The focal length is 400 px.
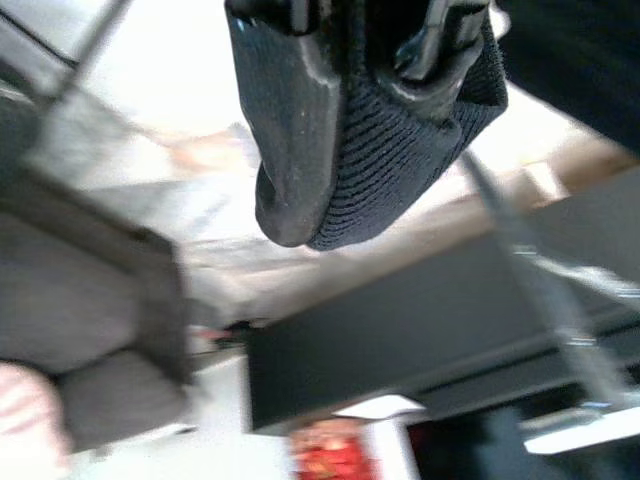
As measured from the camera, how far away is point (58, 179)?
35.89 inches

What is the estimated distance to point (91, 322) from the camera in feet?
2.706

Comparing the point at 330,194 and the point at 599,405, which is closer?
the point at 330,194

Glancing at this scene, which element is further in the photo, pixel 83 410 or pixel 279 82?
pixel 83 410

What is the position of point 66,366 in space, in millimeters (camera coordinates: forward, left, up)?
(835, 548, -263)

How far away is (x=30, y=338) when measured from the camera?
0.776 m

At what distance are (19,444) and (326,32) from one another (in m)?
1.006

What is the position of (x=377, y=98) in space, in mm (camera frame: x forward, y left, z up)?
(74, -11, 28)

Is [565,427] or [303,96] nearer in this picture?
[303,96]

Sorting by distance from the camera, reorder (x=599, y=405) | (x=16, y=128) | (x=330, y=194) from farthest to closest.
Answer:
(x=16, y=128)
(x=599, y=405)
(x=330, y=194)

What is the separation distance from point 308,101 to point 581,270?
27.9 cm

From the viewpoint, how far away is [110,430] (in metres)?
0.871

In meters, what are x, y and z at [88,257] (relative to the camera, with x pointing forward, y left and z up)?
(0.865, 0.517, -0.028)

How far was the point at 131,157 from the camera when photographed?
0.906 meters

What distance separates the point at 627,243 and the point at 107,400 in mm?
1187

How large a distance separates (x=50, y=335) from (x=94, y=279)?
0.451ft

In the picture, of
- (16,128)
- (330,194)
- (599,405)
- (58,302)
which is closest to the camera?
(330,194)

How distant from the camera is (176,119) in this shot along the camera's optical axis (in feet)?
2.828

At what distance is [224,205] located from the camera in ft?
3.559

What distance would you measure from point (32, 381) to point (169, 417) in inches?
11.43

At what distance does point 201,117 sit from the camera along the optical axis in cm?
86.9

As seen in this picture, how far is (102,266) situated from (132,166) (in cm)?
24.4

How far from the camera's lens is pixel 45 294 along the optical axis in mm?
788
